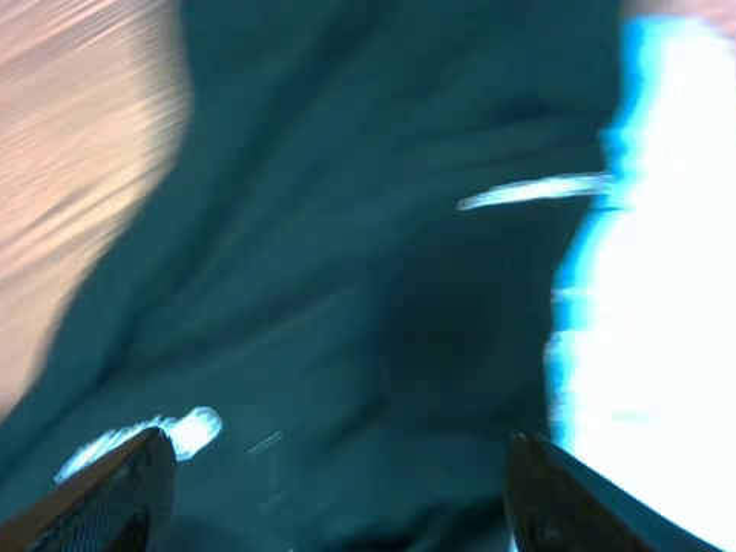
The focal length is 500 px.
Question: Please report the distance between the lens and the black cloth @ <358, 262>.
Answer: 291 mm.

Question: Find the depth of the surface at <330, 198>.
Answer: 289 mm.

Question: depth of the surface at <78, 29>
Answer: 293 mm.

